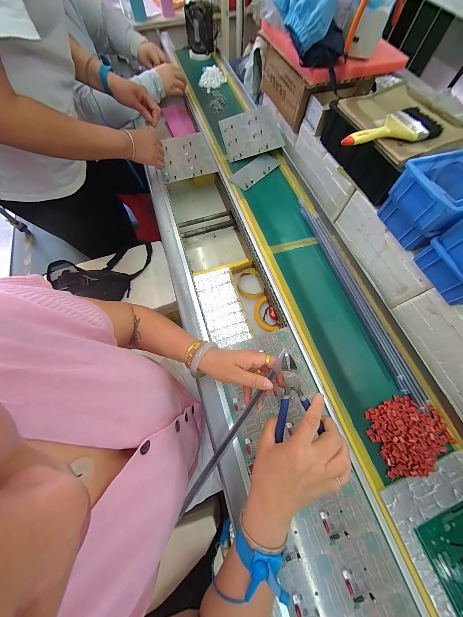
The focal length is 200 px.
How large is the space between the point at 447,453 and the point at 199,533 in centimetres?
54.7

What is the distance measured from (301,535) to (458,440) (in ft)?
1.09

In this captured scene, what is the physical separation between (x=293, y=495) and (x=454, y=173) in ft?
1.99

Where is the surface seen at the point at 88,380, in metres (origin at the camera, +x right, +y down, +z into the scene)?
(-0.153, 0.077, 0.217)

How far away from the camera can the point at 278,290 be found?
0.49 meters

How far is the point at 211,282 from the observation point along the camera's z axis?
0.62 metres

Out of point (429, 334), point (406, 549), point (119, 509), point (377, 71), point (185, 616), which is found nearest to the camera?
point (119, 509)

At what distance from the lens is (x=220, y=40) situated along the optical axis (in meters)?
1.02

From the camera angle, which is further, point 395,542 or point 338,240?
point 338,240

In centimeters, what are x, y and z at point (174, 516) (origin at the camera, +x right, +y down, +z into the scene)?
(-6.9, 25.2, 24.7)

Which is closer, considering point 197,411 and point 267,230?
point 197,411

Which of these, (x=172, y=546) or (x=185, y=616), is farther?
(x=172, y=546)

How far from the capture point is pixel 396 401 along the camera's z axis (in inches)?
15.56

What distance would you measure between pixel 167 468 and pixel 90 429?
11.4 cm

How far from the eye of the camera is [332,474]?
0.753 feet

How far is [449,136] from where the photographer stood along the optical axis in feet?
1.37

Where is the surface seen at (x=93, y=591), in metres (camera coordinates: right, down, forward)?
(-0.108, 0.222, 0.160)

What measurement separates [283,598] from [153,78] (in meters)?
1.28

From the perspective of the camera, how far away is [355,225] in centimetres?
55.0

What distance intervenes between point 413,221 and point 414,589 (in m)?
0.60

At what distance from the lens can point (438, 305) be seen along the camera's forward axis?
0.42 meters

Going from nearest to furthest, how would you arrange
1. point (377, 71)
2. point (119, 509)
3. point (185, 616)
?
1. point (119, 509)
2. point (185, 616)
3. point (377, 71)

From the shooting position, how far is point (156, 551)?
0.698 ft
